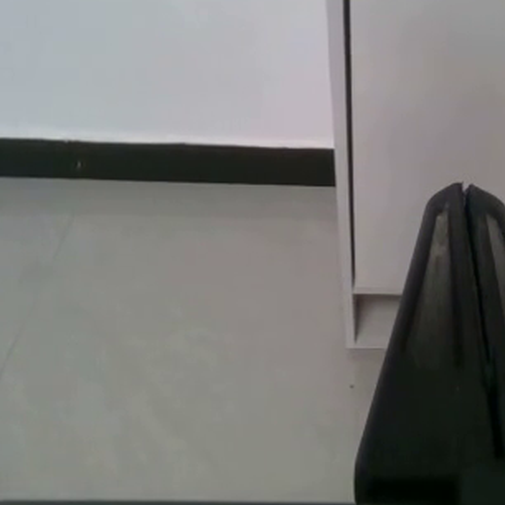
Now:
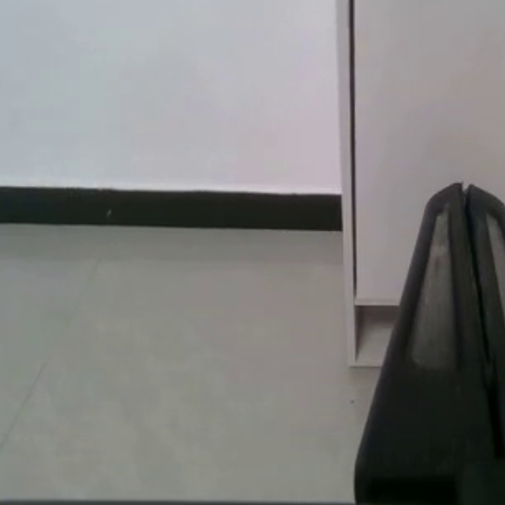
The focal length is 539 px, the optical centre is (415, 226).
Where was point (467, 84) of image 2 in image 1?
[498, 59]
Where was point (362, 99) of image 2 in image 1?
[360, 76]
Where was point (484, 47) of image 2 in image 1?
out of view
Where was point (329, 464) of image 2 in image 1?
[325, 458]
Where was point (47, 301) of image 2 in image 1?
[14, 268]
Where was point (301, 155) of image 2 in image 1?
[292, 106]
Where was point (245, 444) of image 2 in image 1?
[235, 435]
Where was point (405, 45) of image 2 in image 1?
[417, 8]
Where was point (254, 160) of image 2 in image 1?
[239, 111]
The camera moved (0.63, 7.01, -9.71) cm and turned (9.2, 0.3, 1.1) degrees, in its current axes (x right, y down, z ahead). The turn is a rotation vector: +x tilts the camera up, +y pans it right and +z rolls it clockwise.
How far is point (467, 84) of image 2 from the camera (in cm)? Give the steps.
Same point in image 1: (498, 59)
Lens distortion: small
Without the rotation = (498, 59) rotated by (-9.2, -0.3, -1.1) degrees = (490, 149)
Shift in y = 149 - 84 = 65 px
Pixels from centre = 149 - 226 = -77 px
Depth = (focal length · move down - pixels from centre · move ahead) / shift = (539 · 7.01 - (-77) · (-9.71)) / 65 = (3778.39 - 747.67) / 65 = 3030.72 / 65 = 46.6 cm
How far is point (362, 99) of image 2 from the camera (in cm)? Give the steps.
Same point in image 1: (360, 76)
Lens distortion: small
Without the rotation = (360, 76) rotated by (-9.2, -0.3, -1.1) degrees = (357, 167)
Shift in y = 167 - 99 = 68 px
Pixels from centre = 167 - 226 = -59 px
Depth = (focal length · move down - pixels from centre · move ahead) / shift = (539 · 7.01 - (-59) · (-9.71)) / 68 = (3778.39 - 572.89) / 68 = 3205.5 / 68 = 47.1 cm
